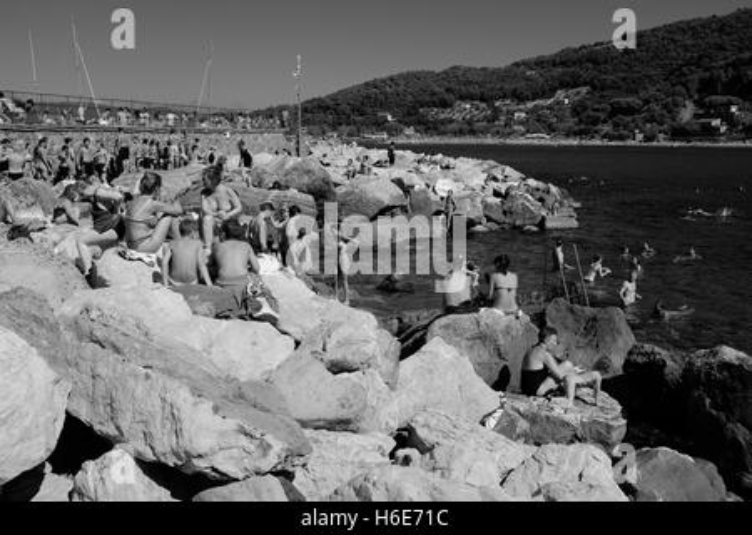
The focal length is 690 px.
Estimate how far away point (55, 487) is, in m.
5.246
